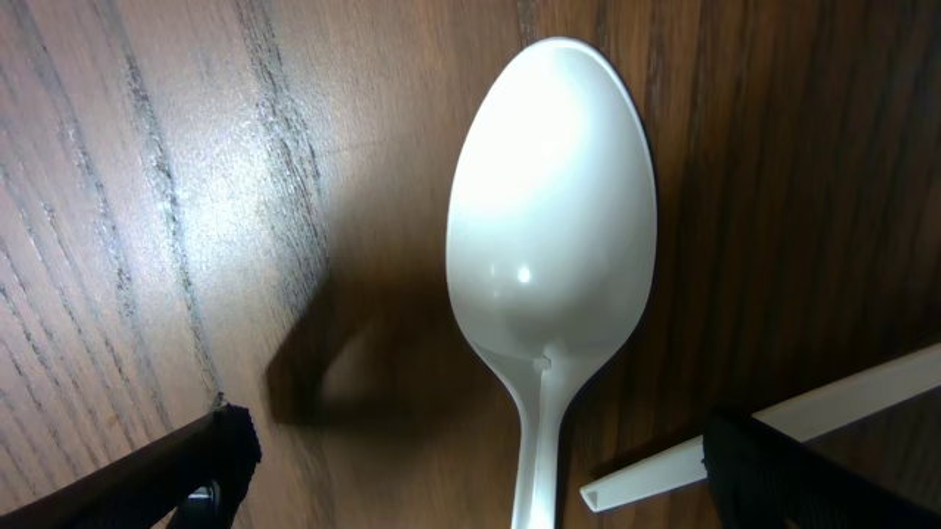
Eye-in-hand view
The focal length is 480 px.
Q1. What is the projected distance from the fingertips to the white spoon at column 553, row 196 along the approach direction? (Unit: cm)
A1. 1.0

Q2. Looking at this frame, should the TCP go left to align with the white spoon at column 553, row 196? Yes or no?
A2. No.

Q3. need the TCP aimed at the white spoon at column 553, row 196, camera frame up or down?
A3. up

